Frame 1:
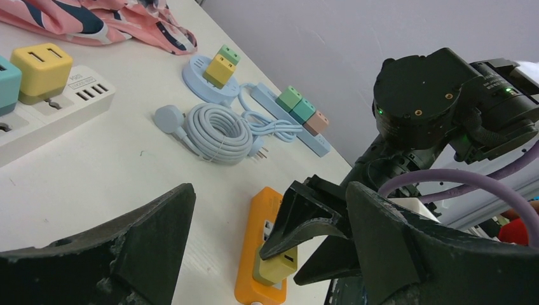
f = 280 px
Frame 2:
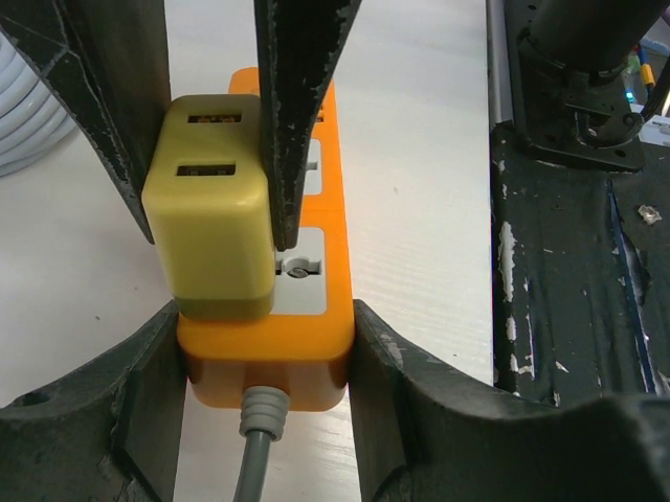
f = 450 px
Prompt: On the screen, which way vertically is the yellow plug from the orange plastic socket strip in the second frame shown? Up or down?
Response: up

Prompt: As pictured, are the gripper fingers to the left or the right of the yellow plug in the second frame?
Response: right

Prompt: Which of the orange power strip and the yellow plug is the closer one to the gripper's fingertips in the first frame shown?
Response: the orange power strip

